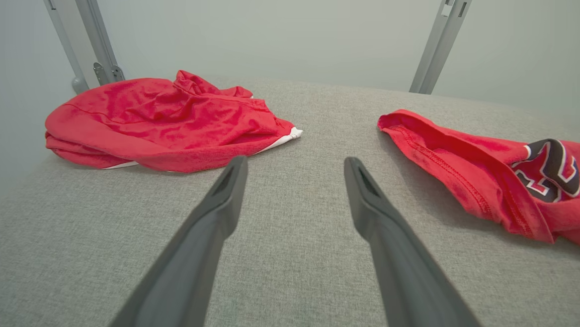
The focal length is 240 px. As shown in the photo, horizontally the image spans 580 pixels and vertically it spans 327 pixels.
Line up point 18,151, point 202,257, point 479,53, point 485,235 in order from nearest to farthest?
1. point 202,257
2. point 485,235
3. point 18,151
4. point 479,53

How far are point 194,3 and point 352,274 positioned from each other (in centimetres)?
76.5

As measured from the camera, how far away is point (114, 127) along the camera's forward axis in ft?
0.935

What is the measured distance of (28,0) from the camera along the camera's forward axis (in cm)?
49.8

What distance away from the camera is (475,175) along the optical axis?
20.6 centimetres

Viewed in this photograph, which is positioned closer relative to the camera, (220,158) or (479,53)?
(220,158)

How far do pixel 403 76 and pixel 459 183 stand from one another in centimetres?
61.8

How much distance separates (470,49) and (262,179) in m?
0.746

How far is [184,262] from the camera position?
0.062m

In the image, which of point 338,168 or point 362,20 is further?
point 362,20

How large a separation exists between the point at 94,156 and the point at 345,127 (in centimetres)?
29.2

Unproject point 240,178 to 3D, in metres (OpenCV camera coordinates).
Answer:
(-0.018, 0.005, 0.091)

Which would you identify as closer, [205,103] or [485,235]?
[485,235]

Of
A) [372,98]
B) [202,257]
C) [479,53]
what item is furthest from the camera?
[479,53]

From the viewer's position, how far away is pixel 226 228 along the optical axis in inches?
3.14

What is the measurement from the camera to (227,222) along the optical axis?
7.9 cm

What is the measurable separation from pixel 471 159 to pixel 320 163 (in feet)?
0.462

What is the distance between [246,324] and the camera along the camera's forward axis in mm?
164

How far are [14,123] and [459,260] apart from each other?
85.8 cm

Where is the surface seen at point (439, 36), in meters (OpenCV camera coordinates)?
(0.405, -0.345, 0.639)

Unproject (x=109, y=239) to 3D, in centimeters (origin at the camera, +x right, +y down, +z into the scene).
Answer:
(-14.7, 6.2, 19.4)

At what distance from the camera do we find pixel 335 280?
0.184 meters

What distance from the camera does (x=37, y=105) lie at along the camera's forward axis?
56.6 cm
